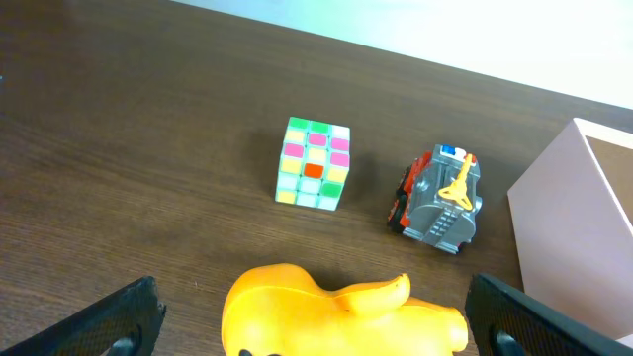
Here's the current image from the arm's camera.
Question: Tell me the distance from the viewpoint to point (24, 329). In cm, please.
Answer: 19.1 cm.

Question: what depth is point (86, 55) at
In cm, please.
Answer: 40.1 cm.

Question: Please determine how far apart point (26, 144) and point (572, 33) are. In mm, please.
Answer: 719 mm.

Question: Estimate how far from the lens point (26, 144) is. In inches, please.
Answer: 11.3 in.

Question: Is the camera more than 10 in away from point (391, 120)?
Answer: Yes.

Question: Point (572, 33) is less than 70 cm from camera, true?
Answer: Yes.

